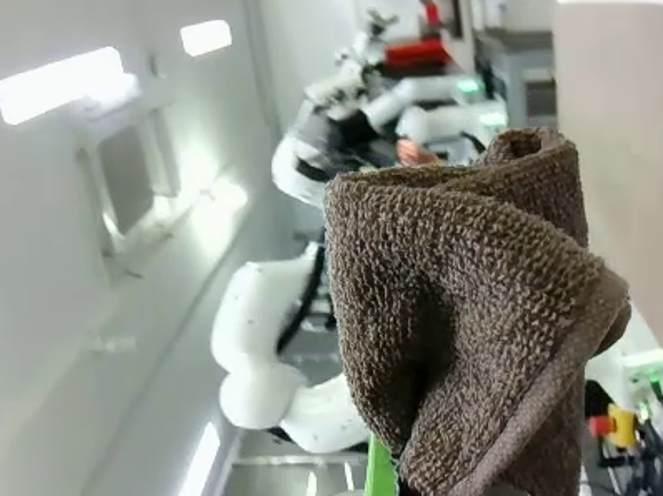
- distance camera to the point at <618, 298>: 10.0 cm
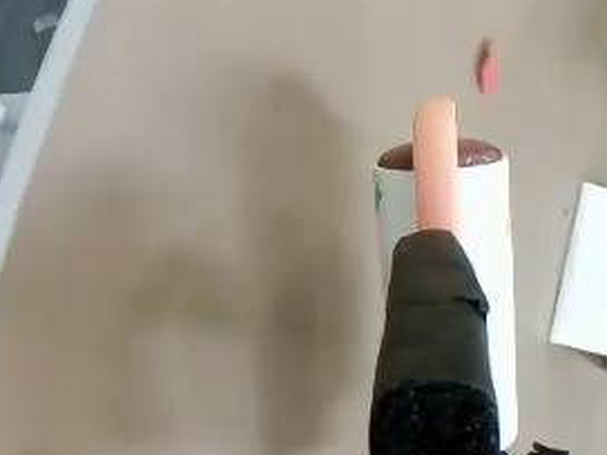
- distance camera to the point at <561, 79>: 44.0 cm
